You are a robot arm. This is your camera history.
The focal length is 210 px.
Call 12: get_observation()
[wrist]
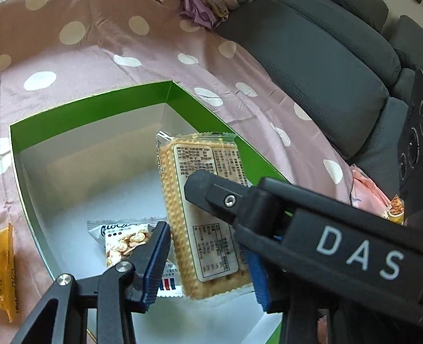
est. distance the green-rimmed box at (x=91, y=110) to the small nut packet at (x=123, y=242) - 14.1 centimetres
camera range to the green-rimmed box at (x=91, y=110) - 18.2 centimetres
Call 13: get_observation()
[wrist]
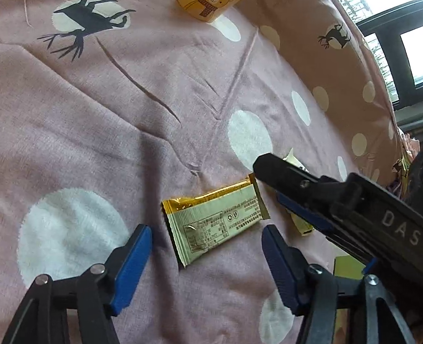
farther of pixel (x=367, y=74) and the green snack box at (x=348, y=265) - pixel (x=367, y=74)
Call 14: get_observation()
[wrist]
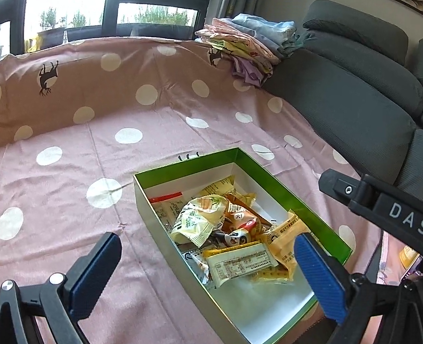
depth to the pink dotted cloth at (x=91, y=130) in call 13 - 10.6 centimetres
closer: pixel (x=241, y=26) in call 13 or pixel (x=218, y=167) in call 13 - pixel (x=218, y=167) in call 13
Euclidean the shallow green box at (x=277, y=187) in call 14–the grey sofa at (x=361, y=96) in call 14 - 63.6 centimetres
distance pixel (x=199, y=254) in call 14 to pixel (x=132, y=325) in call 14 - 12.4 centimetres
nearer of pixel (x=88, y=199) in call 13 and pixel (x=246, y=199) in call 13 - pixel (x=88, y=199) in call 13
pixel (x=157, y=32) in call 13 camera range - 15.9 centimetres
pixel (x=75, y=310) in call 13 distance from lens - 7.2 centimetres
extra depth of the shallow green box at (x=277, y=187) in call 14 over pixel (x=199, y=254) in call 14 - 9.0 centimetres
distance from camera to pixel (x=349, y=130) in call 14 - 61.0 centimetres
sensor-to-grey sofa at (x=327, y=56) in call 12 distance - 54.5 centimetres
